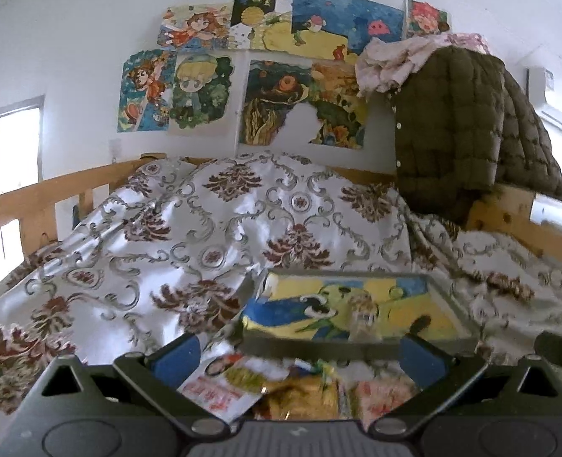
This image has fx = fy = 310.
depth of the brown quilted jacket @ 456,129 32.4 in
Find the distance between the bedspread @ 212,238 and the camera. 28.0 in
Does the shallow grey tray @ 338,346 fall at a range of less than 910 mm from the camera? Yes
